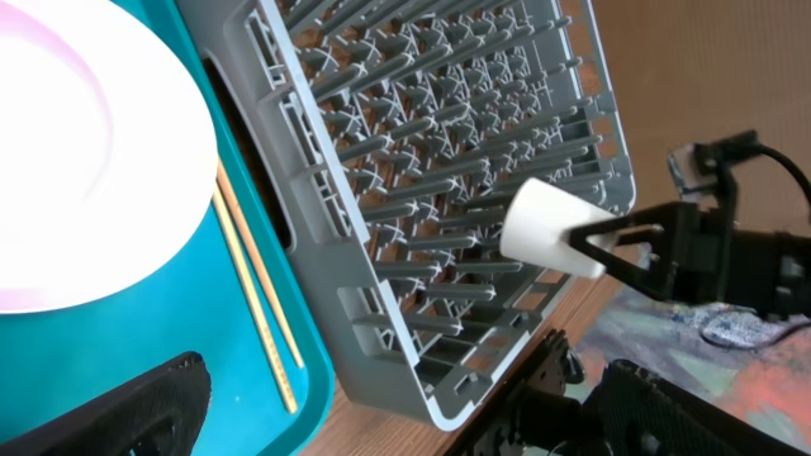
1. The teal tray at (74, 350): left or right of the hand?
Going by the photo, left.
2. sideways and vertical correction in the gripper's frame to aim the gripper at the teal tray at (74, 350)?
Go 19.5 cm to the left and 9.7 cm down.
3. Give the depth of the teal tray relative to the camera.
Estimated at 24.0 cm.
